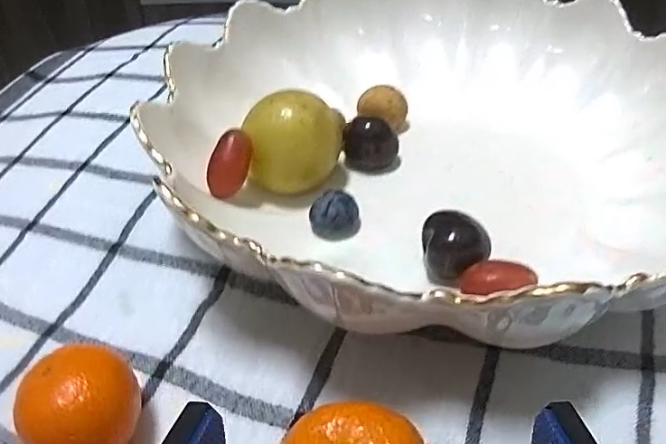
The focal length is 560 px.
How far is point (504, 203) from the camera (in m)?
0.26
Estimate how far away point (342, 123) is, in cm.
25.2
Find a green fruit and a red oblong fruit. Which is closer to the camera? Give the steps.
Green fruit: pixel (292, 127), depth: about 23.5 cm
Red oblong fruit: pixel (483, 278), depth: about 20.1 cm
Compare the depths: 20.1 < 23.5
Closer: red oblong fruit
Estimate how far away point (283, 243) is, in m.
0.23
